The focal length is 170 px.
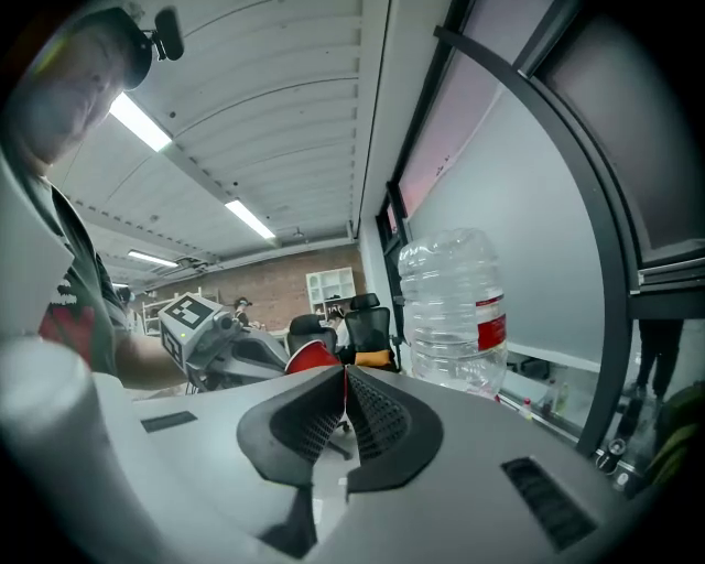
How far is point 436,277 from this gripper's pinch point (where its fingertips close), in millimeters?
278

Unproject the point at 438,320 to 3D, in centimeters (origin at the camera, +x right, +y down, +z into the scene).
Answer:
(17.7, 7.6, 30.8)

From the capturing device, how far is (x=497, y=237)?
698mm

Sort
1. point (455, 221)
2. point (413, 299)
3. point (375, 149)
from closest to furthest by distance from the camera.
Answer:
point (413, 299), point (455, 221), point (375, 149)

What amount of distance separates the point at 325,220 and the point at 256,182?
5.311 ft

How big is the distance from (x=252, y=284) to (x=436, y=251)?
4182 millimetres

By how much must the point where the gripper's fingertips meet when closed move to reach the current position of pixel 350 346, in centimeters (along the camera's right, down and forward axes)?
(0.9, 66.1, 168.0)

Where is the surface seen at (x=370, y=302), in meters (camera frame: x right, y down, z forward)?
(0.225, 0.227, 1.861)

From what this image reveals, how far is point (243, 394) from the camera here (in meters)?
0.06

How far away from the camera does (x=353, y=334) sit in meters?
1.80

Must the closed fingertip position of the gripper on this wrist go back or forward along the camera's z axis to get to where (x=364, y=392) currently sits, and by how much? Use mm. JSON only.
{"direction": "back", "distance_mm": 26}

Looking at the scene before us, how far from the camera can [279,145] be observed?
135.4 cm

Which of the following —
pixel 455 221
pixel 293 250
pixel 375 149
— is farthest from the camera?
pixel 293 250

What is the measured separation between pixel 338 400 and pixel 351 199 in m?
2.96

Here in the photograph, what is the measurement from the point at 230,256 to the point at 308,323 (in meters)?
3.62

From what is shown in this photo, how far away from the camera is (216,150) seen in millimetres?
1124

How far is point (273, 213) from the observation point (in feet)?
8.46

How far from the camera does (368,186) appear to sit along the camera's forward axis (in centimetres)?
197.1

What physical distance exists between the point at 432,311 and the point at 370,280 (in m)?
2.62

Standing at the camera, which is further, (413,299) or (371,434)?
(413,299)

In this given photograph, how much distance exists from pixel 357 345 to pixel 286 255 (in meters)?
2.79

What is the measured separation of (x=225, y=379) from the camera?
0.16 meters

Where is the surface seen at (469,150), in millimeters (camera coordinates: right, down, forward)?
(682, -756, 684)

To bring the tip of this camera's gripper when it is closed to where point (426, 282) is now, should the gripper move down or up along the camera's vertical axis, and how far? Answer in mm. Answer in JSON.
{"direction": "up", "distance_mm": 52}

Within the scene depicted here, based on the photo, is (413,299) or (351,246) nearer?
(413,299)

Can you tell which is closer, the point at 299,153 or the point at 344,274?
the point at 299,153

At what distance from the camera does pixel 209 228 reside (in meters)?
2.39
